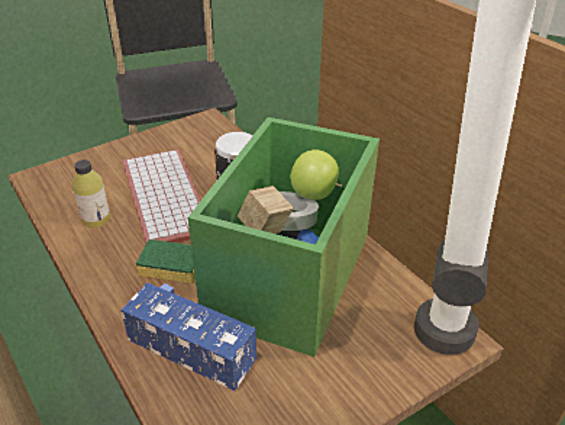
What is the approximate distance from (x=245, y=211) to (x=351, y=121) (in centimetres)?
83.1

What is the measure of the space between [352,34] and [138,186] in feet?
2.220

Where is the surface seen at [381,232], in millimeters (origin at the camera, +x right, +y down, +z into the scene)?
(281, 58, 1730)

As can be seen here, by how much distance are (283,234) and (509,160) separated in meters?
0.557

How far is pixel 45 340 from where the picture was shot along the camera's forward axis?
197.5 centimetres

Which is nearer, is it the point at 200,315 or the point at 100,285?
the point at 200,315

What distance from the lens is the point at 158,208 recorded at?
1.193m

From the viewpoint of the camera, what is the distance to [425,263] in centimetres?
161.3

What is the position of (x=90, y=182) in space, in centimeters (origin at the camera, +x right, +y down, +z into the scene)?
(-36.1, -5.8, 111.6)

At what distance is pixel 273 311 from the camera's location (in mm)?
905

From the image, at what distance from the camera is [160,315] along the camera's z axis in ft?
2.952

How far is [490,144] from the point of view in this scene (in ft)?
2.388

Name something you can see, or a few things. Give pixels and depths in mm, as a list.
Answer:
- sponge (167,261): 1053 mm
- keyboard (162,195): 1227 mm
- bottle (90,196): 1125 mm
- block (265,211): 877 mm

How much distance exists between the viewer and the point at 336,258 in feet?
2.988

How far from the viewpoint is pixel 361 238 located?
3.584 ft

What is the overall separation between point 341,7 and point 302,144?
2.041 feet
